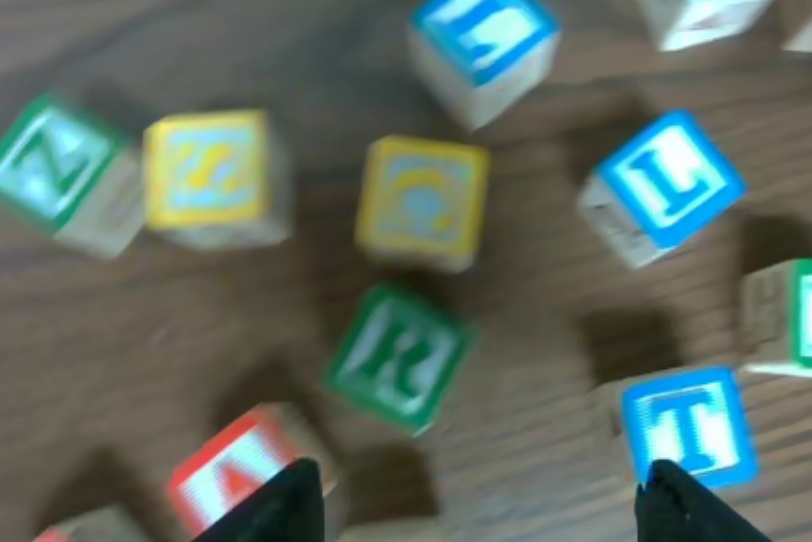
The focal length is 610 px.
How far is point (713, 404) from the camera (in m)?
0.158
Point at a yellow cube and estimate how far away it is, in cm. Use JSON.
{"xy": [424, 175], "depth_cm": 16.6}
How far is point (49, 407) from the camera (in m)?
0.182
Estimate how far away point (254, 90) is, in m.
0.199
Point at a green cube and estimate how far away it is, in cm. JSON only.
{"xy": [62, 173], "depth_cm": 16.3}
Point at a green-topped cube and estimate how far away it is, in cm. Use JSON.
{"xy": [404, 347], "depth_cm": 15.9}
